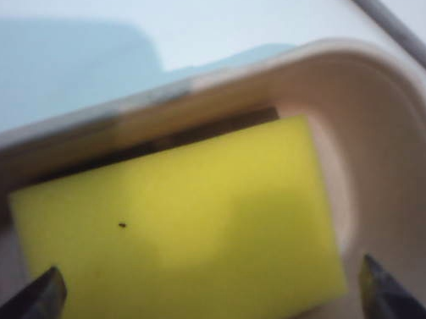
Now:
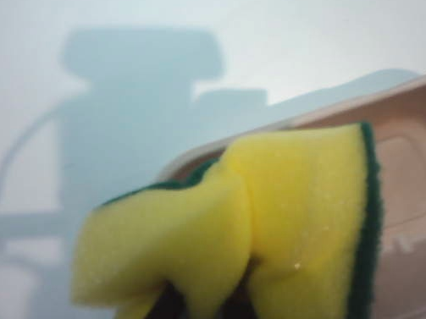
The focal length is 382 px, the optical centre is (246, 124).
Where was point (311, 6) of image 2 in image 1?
[212, 51]
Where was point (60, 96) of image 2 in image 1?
out of view
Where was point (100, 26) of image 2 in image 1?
out of view
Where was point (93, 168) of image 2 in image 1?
out of view
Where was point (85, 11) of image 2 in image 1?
out of view
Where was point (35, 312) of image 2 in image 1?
out of view
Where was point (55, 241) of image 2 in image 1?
out of view
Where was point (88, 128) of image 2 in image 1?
out of view
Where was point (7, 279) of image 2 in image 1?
out of view
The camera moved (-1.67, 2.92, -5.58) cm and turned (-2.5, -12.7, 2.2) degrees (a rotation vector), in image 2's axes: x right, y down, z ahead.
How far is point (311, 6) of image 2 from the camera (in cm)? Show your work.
Match in image 1: (212, 51)
Lens distortion: small
Corrected for the turn = (212, 51) rotated by (2.5, 12.7, -2.2) degrees = (294, 33)
Parallax in y = 33 − 6 = 27 px
Pixels from centre = 33 − 124 = -91 px
Depth = (focal length × move down − pixels from centre × move ahead) ÷ parallax = (382 × 2.92 − (-91) × (-5.58)) ÷ 27 = (1115.44 − 507.78) ÷ 27 = 607.66 ÷ 27 = 22.5 cm
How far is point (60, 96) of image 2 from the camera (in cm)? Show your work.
Match in image 1: out of view, so can't triangulate
Depth ≈ 21.9 cm
